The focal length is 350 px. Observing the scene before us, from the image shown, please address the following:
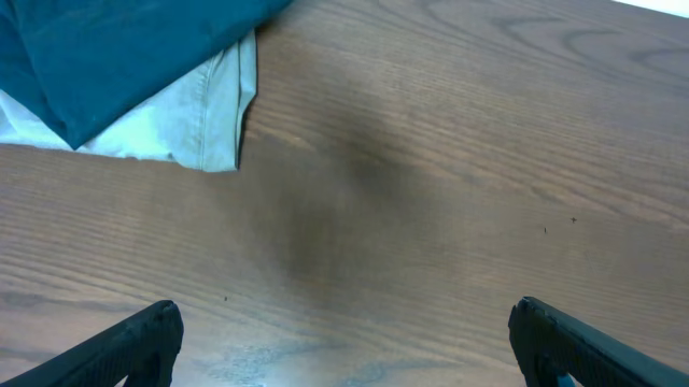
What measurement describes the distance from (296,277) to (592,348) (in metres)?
0.278

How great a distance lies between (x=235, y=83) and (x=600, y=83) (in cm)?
45.7

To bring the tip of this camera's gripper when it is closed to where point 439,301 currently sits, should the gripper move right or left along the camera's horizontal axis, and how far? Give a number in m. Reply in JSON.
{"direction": "right", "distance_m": 0.089}

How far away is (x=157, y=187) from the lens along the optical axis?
13.31 inches

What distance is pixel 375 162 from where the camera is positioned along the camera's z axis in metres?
0.374

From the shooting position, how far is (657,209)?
1.294 feet

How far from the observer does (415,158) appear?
38.1 centimetres

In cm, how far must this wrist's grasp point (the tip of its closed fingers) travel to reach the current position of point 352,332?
23.5

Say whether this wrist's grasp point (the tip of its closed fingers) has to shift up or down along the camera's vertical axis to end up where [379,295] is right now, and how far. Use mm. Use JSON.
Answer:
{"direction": "down", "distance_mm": 60}

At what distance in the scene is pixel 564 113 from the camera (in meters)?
0.427

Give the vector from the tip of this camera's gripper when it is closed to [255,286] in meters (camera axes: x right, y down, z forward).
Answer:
(-0.082, 0.050, 0.221)

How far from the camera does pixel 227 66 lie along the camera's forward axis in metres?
0.364

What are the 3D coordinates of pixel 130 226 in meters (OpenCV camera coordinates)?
(-0.201, 0.030, 0.322)

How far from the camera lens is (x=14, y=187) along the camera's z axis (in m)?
0.322

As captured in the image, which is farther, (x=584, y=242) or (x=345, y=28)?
(x=345, y=28)

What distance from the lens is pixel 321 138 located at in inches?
14.84

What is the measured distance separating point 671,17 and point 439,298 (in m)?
0.560

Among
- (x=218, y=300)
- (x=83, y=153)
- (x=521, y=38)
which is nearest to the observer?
(x=218, y=300)

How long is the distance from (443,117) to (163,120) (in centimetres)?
29.4

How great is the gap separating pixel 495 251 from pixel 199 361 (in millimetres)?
294

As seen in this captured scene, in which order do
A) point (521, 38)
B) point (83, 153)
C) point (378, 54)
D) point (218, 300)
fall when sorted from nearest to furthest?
point (218, 300) → point (83, 153) → point (378, 54) → point (521, 38)

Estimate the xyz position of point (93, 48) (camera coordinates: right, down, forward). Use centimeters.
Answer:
(-23.4, -13.4, 31.9)

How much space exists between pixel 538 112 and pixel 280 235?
0.340m

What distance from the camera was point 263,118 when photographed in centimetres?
37.7

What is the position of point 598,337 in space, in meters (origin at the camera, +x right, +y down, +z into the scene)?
(0.050, 0.029, 0.070)

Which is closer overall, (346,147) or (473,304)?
(473,304)

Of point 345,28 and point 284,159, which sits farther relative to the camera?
point 345,28
